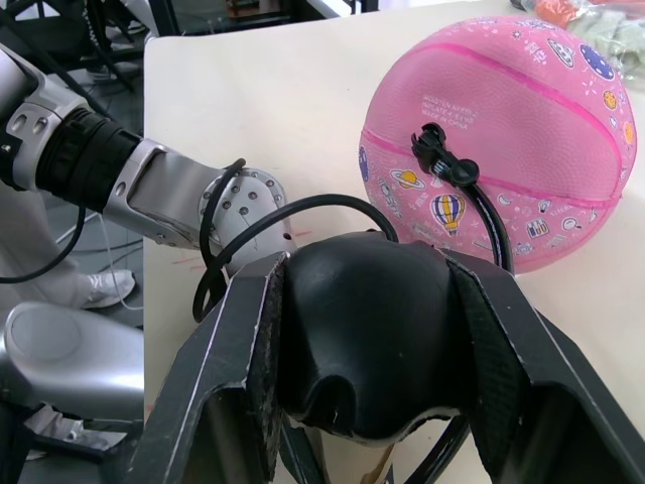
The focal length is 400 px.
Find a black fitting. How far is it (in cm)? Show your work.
Location: (437, 161)
Edges: (419, 136), (467, 185)
Span in the image = √((467 - 419)² + (185 - 136)²) = 69 px
Actual span ≈ 3.9 cm
Distance = focal length · actual span / span in the image = 400 · 3.9 / 69 = 22.6 cm
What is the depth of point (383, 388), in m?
0.07
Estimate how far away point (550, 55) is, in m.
0.22
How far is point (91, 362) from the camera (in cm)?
39.9
